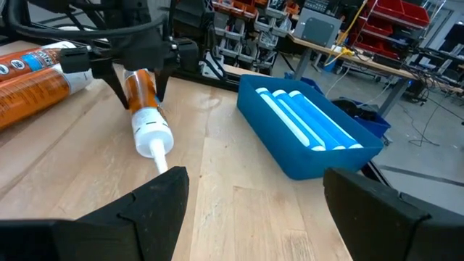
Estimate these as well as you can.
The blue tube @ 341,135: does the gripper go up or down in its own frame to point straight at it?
down
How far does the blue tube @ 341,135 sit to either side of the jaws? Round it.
18 centimetres right
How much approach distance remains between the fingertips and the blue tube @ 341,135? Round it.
about 30 centimetres
